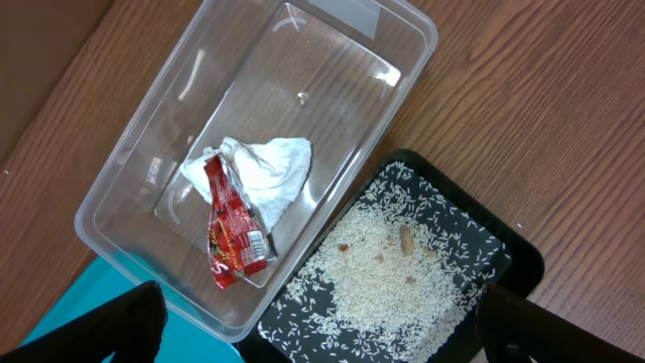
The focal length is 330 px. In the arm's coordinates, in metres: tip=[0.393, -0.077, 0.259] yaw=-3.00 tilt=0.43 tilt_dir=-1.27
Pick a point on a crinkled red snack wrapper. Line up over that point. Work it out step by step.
Crinkled red snack wrapper: pixel (238, 246)
Spot straight below the gripper: (338, 211)
Offset right in the picture ≈ -0.104 m
Offset up in the picture ≈ -0.037 m
Picture right, in the arm's axes = (cos(yaw), sin(yaw)) = (cos(-3.00), sin(-3.00)) = (-0.990, -0.141)
Picture up, in the arm's axes = (-sin(yaw), cos(yaw)) = (0.141, -0.990)
Move = offset right · picture right + offset up · picture up = -0.104 · (-0.990, -0.141) + (-0.037) · (0.141, -0.990) = (0.098, 0.051) m
New position = tip + move = (0.393, -0.077) + (0.098, 0.051) = (0.491, -0.026) m
Length of the move = √(0.098² + 0.051²) = 0.110 m
Already lined up (within 0.02 m)? 0.110 ≥ 0.02, so no
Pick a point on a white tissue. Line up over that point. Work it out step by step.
White tissue: pixel (269, 165)
Spot straight below the gripper: (338, 211)
Offset right in the picture ≈ -0.073 m
Offset up in the picture ≈ 0.049 m
Picture right, in the arm's axes = (cos(yaw), sin(yaw)) = (cos(-3.00), sin(-3.00)) = (-0.990, -0.141)
Picture up, in the arm's axes = (-sin(yaw), cos(yaw)) = (0.141, -0.990)
Move = offset right · picture right + offset up · picture up = -0.073 · (-0.990, -0.141) + 0.049 · (0.141, -0.990) = (0.079, -0.038) m
New position = tip + move = (0.393, -0.077) + (0.079, -0.038) = (0.472, -0.115) m
Length of the move = √(0.079² + (-0.038)²) = 0.088 m
Already lined up (within 0.02 m)? 0.088 ≥ 0.02, so no
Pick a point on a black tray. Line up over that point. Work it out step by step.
Black tray: pixel (520, 277)
Spot straight below the gripper: (338, 211)
Offset right in the picture ≈ 0.182 m
Offset up in the picture ≈ -0.061 m
Picture right, in the arm's axes = (cos(yaw), sin(yaw)) = (cos(-3.00), sin(-3.00)) = (-0.990, -0.141)
Picture up, in the arm's axes = (-sin(yaw), cos(yaw)) = (0.141, -0.990)
Move = offset right · picture right + offset up · picture up = 0.182 · (-0.990, -0.141) + (-0.061) · (0.141, -0.990) = (-0.189, 0.035) m
New position = tip + move = (0.393, -0.077) + (-0.189, 0.035) = (0.204, -0.042) m
Length of the move = √((-0.189)² + 0.035²) = 0.192 m
Already lined up (within 0.02 m)? 0.192 ≥ 0.02, so no
